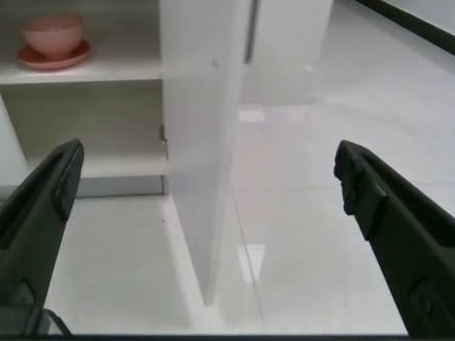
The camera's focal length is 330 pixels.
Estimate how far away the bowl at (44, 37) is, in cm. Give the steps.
Real size: about 12.4 cm
Opposite edges: (24, 37), (81, 37)
Size in the image = 81 - 24 = 57 px
Distance from the camera = focal length * real size / size in the image = 330 * 12.4 / 57 = 71.8 cm
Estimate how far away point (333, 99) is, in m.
1.443
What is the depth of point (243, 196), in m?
1.002
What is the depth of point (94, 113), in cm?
109.5
